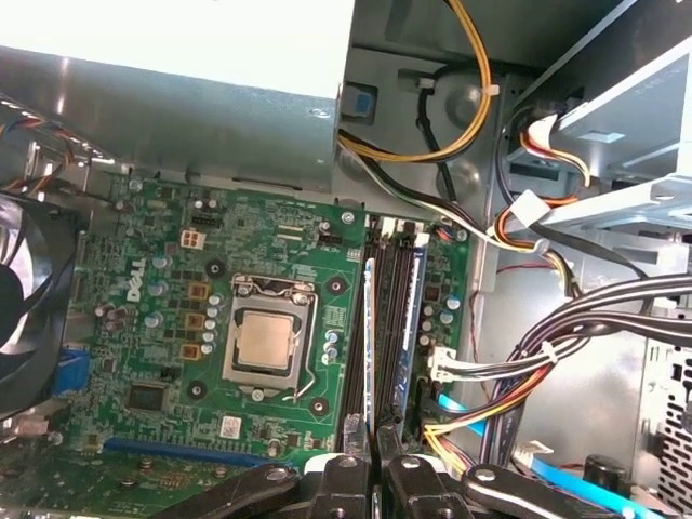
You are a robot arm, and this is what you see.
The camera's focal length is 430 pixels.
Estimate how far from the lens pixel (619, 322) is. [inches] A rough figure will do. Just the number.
8
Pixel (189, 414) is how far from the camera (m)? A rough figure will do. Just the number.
0.26
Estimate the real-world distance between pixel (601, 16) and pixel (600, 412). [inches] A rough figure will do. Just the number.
10
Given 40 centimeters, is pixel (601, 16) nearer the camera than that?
yes
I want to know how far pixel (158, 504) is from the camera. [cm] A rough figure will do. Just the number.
20
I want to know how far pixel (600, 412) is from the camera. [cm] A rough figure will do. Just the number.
30
